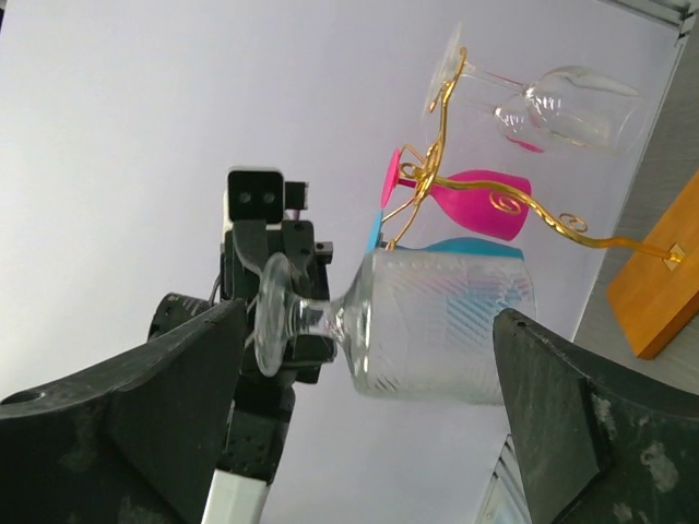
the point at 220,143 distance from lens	723 millimeters
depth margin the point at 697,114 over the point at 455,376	373 millimeters
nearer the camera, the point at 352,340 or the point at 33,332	the point at 352,340
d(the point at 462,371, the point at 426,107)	606 millimeters
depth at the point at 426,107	718 millimeters
